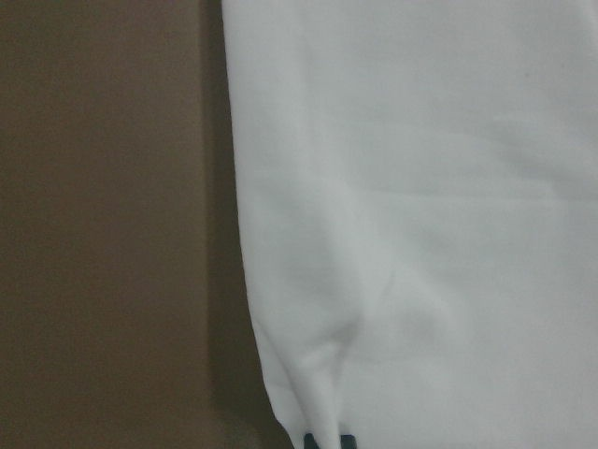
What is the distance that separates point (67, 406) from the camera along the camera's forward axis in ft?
0.476

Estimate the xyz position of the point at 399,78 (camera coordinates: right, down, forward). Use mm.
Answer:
(42, -62, 181)

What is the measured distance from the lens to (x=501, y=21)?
0.630ft

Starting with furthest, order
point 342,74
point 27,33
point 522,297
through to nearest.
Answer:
point 522,297, point 342,74, point 27,33

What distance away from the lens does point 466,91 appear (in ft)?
0.620

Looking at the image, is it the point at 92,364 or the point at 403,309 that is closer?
the point at 92,364

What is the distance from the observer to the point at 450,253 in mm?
186

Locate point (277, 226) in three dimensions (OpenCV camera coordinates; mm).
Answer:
(-8, 0, 160)

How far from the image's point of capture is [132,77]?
0.498 feet

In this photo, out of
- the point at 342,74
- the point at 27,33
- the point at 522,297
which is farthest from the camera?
the point at 522,297

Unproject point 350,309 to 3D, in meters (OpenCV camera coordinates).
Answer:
(0.019, 0.030, 0.159)

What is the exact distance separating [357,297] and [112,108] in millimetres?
109

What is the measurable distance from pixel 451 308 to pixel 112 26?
16.8 centimetres

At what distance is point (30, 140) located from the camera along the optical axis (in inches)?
5.62

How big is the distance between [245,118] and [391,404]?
0.122 meters

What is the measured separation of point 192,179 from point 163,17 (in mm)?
58

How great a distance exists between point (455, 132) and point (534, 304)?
0.283 feet

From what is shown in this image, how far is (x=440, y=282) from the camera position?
0.598 feet

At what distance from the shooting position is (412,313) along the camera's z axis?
17.2 cm

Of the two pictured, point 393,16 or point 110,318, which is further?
point 393,16

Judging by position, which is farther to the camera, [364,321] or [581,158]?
[581,158]

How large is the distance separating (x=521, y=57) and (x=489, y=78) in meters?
0.020

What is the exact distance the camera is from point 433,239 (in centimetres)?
18.3
